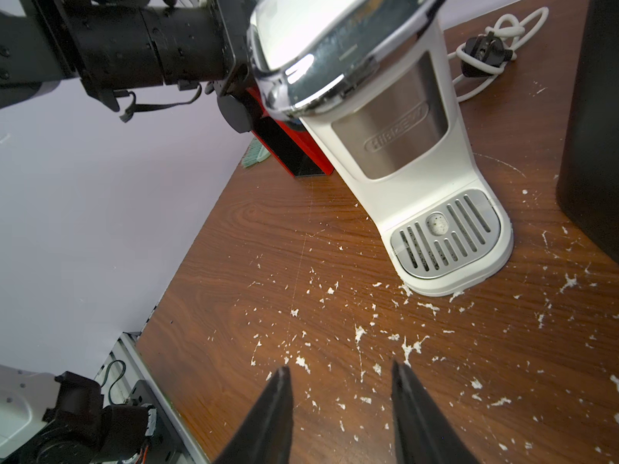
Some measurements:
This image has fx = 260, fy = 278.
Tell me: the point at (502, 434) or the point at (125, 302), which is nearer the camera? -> The point at (502, 434)
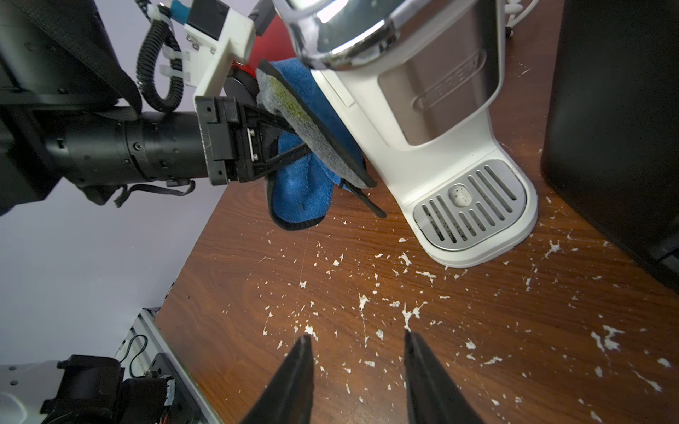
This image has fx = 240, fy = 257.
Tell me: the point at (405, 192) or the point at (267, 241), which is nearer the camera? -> The point at (405, 192)
